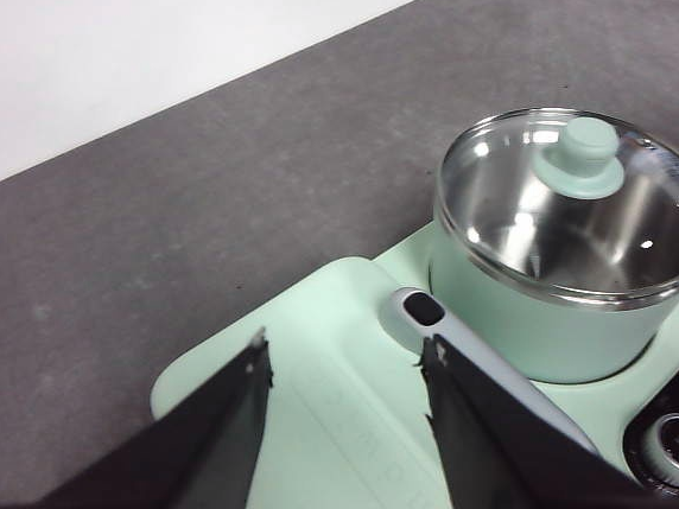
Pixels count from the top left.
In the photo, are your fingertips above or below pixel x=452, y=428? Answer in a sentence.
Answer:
The fingertips appear above pixel x=452, y=428 in the photo.
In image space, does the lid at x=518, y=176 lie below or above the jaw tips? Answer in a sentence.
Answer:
The lid at x=518, y=176 appears above the jaw tips in the frame.
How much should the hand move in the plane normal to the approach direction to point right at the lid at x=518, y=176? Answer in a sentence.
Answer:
Shift 111 millimeters right and 22 millimeters down.
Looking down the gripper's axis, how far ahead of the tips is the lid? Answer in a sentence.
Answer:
That'd be 228 millimeters.
